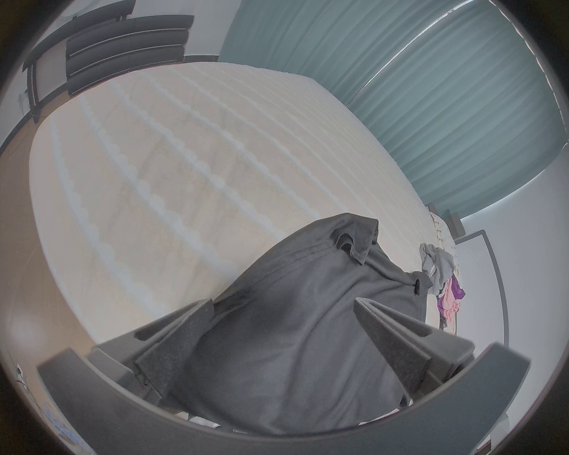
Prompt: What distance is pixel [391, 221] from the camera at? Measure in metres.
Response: approximately 0.423 metres

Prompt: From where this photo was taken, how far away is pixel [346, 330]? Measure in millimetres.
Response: approximately 197 millimetres

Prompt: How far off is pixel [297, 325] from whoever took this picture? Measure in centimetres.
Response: approximately 16.3 centimetres

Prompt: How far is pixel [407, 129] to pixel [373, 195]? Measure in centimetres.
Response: approximately 124.9 centimetres

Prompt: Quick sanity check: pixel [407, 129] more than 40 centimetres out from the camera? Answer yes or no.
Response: yes

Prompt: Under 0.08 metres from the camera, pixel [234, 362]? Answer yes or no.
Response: no

